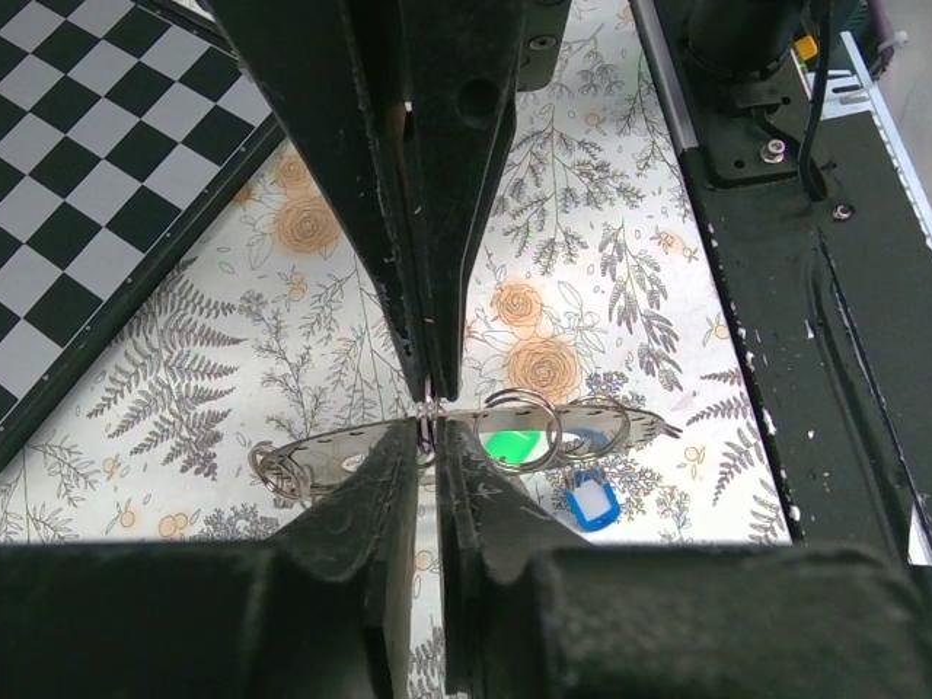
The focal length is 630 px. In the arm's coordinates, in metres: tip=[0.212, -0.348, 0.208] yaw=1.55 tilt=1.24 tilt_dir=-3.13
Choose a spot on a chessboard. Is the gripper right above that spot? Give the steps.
Chessboard: pixel (50, 130)
Going straight down, the gripper lands at: (468, 523)
Offset right in the picture ≈ -0.271 m
Offset up in the picture ≈ 0.248 m
Picture right, in the arm's axes = (cos(yaw), sin(yaw)) = (cos(1.55), sin(1.55)) = (0.021, 1.000)
Picture up, in the arm's axes = (-sin(yaw), cos(yaw)) = (-1.000, 0.021)
Move = offset right · picture right + offset up · picture up = -0.271 · (0.021, 1.000) + 0.248 · (-1.000, 0.021) = (-0.254, -0.266) m
Goal = tip + move = (0.212, -0.348) + (-0.254, -0.266) = (-0.042, -0.614) m
Length of the move = √((-0.254)² + (-0.266)²) = 0.368 m
Lined up (within 0.02 m)? 0.368 ≥ 0.02, so no
